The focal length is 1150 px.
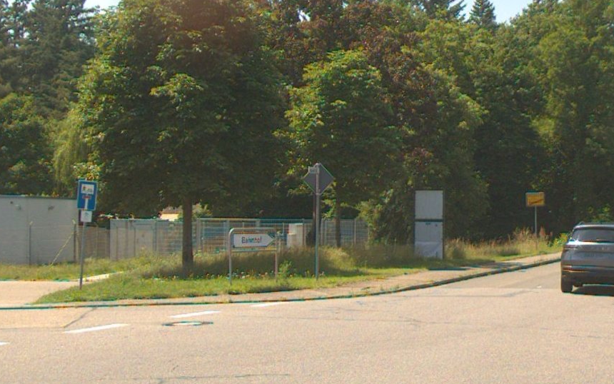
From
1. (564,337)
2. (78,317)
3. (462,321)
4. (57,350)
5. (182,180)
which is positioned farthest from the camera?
(182,180)

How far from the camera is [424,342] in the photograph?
14080 millimetres

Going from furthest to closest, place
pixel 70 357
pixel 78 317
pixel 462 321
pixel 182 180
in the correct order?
pixel 182 180 > pixel 78 317 > pixel 462 321 > pixel 70 357

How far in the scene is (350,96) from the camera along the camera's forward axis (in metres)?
38.1

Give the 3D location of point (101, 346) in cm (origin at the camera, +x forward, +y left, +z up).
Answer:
(1421, 249, -179)

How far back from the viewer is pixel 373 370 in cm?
1154

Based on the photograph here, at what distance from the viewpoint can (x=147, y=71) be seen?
3299 centimetres

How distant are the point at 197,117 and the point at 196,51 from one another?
5.79ft

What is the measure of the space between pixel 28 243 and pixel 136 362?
56332 millimetres

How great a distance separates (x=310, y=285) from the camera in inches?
1078

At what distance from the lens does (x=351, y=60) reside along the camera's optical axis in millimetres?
38804

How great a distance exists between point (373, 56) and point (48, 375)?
3225 centimetres

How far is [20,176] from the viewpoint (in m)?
77.3

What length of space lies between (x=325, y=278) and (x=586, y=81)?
2078 inches

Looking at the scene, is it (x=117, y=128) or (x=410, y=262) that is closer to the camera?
(x=117, y=128)

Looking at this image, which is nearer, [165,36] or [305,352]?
[305,352]

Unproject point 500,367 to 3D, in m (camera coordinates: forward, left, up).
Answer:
(11.63, -1.97, -1.71)

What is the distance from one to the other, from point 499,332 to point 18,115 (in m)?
67.7

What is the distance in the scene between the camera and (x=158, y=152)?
107 feet

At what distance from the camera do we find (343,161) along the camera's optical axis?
3888 cm

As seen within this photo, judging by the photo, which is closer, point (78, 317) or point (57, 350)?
point (57, 350)

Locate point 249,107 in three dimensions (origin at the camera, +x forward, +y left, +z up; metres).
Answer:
(33.88, 1.66, 2.35)

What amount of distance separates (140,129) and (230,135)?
2603 millimetres
